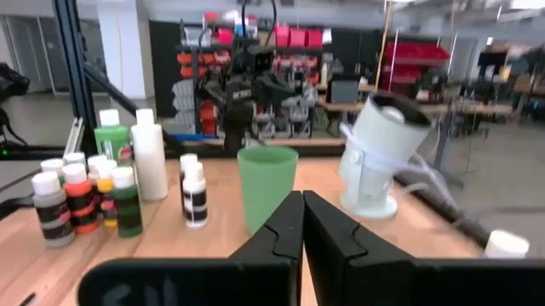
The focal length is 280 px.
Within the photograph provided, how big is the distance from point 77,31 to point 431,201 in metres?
0.81

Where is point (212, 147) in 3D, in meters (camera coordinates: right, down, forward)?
(-0.171, -0.022, 0.770)

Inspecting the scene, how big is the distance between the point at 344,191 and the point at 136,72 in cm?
407.6

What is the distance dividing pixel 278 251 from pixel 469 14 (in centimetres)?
568.7

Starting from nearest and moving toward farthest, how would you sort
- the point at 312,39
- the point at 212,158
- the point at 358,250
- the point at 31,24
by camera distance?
the point at 358,250 < the point at 212,158 < the point at 312,39 < the point at 31,24

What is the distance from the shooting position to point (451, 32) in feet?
14.31

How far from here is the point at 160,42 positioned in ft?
11.40

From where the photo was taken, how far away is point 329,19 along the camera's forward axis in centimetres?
432.4

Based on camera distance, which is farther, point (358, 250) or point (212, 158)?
point (212, 158)

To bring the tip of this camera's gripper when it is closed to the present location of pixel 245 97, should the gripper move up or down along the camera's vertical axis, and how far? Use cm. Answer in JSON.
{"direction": "up", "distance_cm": 13.5}

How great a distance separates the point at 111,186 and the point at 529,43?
235.64 inches

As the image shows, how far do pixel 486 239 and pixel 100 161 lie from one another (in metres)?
0.59

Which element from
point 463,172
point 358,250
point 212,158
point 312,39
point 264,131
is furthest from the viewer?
point 463,172

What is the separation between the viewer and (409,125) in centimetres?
39.2

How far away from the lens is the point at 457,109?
7.607 ft

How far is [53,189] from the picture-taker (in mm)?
358

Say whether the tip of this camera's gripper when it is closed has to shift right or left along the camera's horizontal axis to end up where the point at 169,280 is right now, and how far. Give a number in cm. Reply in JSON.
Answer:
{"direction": "left", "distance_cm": 2.4}

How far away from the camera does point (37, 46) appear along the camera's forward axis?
13.911 feet

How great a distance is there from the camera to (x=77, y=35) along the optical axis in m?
0.61

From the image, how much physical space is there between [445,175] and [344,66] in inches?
87.40

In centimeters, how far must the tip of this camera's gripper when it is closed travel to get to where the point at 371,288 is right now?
6.3

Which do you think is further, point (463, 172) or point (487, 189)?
point (463, 172)

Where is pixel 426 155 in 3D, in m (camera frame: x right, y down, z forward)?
(1.726, -0.004, 3.137)

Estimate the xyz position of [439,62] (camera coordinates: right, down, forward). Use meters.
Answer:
(2.177, -1.224, 3.621)

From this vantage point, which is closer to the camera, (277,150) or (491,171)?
(277,150)

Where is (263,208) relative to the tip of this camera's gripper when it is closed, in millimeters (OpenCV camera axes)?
(-25, 55, 275)

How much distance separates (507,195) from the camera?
2334 mm
